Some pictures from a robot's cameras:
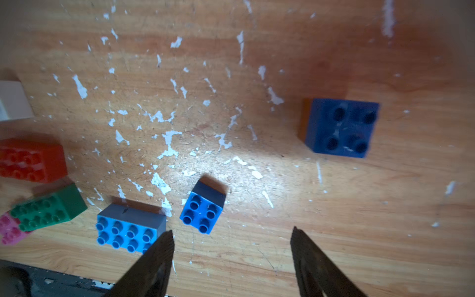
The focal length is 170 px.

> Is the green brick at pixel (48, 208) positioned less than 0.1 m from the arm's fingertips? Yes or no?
No.
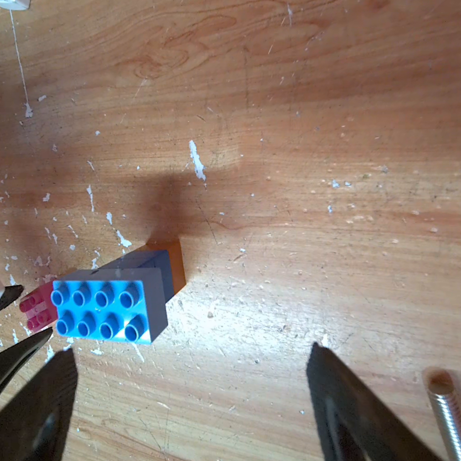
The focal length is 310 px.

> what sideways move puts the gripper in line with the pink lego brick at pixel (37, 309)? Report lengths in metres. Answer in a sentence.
I'd say 0.130 m left.
